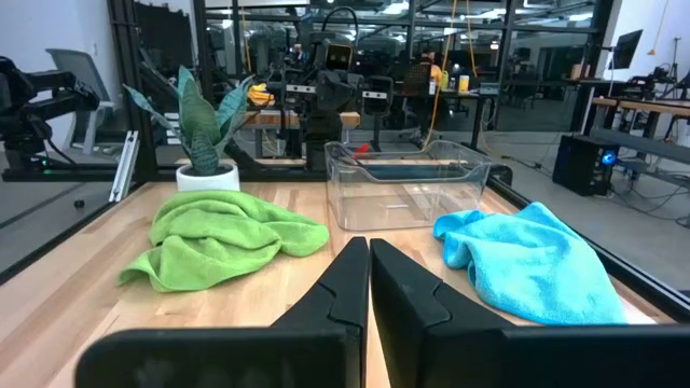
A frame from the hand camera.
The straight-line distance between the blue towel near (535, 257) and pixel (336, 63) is 411 mm.
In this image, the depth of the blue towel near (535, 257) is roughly 433 mm.
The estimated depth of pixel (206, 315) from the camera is 352 mm.
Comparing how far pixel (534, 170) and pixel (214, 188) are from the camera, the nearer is pixel (214, 188).
